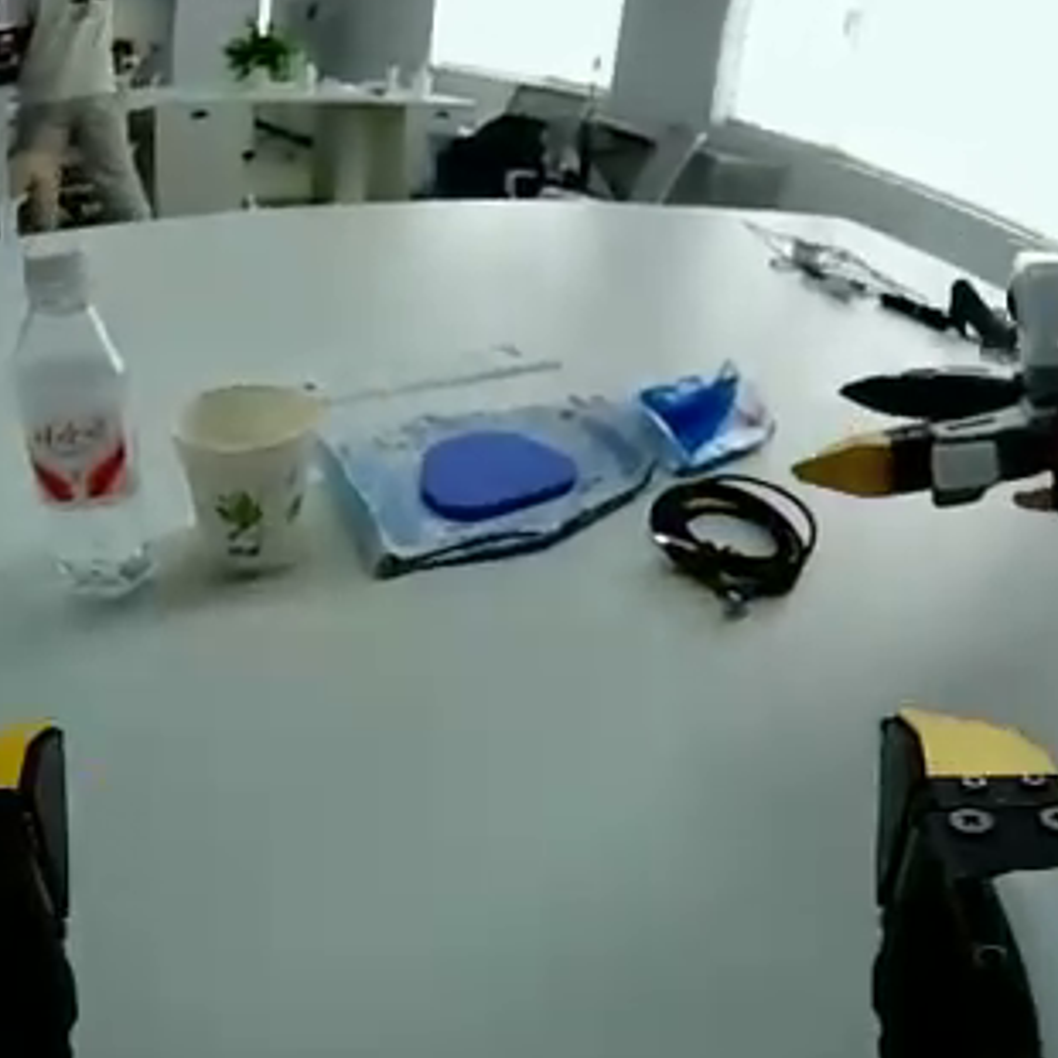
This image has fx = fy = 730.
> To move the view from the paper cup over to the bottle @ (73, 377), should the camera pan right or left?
left
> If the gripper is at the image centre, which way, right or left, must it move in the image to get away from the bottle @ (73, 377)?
right
